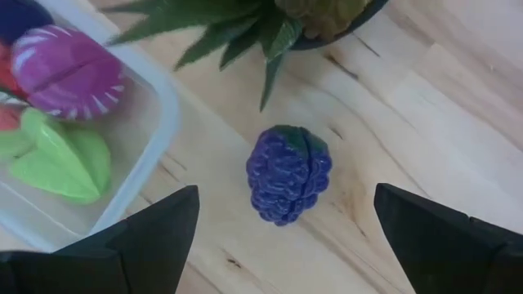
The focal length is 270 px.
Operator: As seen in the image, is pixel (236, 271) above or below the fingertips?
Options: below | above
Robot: below
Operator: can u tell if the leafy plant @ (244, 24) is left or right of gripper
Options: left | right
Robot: left
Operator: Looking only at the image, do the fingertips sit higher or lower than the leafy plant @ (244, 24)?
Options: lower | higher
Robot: lower
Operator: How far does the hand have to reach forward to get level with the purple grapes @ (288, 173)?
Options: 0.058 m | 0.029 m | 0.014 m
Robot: 0.029 m
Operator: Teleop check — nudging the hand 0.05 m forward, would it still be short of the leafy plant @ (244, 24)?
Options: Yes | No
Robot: No
